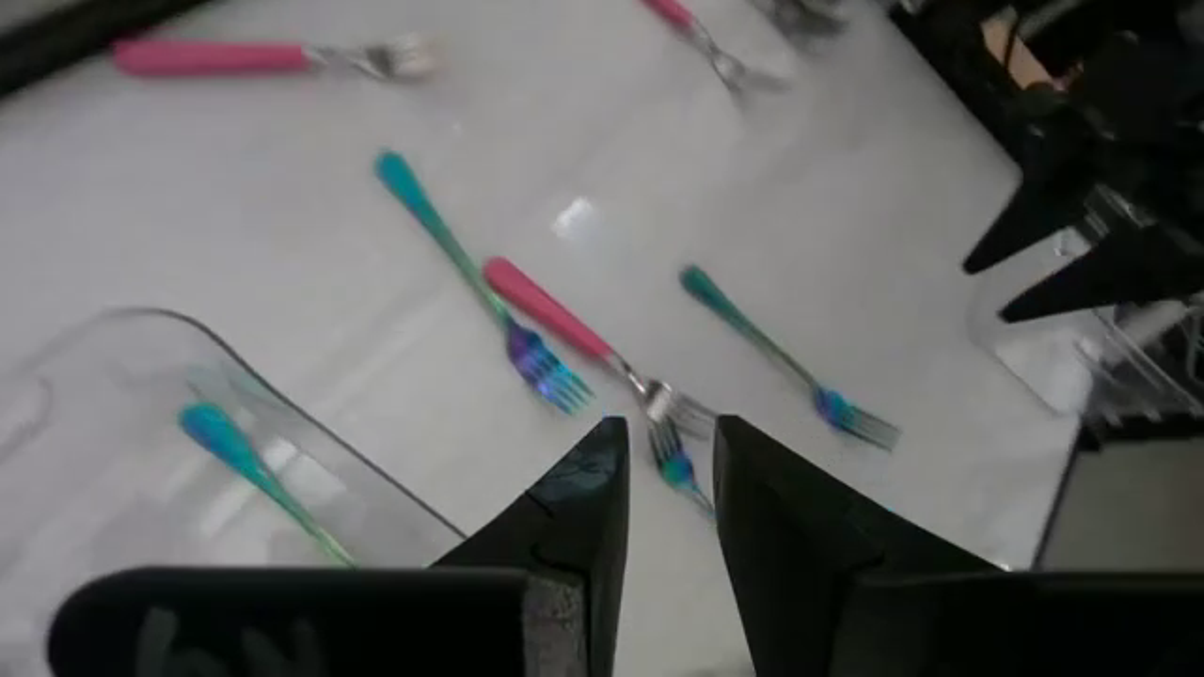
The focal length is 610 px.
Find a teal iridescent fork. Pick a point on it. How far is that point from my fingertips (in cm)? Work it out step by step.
Where the fingertips would meet: at (663, 451), depth ≈ 11.0 cm
Teal iridescent fork: at (561, 388), depth ≈ 38.6 cm
Ahead = object depth - fingertip depth = 38.6 - 11.0 = 27.6 cm
Right of the fingertips ≈ -3.9 cm
Down from the fingertips ≈ 0.9 cm
Total distance = sqrt(ahead^2 + right^2 + down^2) = sqrt(27.6^2 + (-3.9)^2 + 0.9^2) = 27.9 cm
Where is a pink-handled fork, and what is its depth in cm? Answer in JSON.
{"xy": [666, 403], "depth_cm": 41.8}
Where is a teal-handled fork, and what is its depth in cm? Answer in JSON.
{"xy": [851, 420], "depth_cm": 47.1}
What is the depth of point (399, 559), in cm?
33.0
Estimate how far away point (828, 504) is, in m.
0.071
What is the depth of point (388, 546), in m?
0.330
